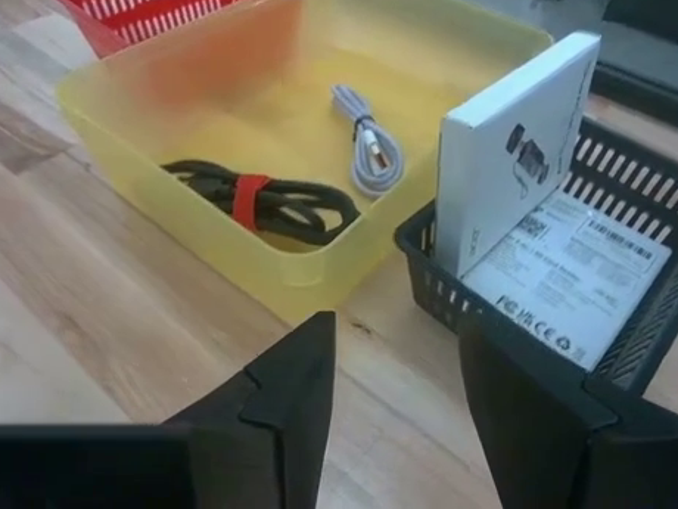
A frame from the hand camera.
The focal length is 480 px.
Of the yellow bin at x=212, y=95 and the white box at x=510, y=130, the one the claw is nearest to is the white box.
The alignment correction needed for the red basket at x=124, y=9 in the gripper's own frame is 0.194 m left and 0.099 m up.
The black basket at x=668, y=201 sits 0.230 m from the gripper's fingertips.
Looking down the gripper's axis, the fingertips are behind the red basket at x=124, y=9 by 0.322 m.
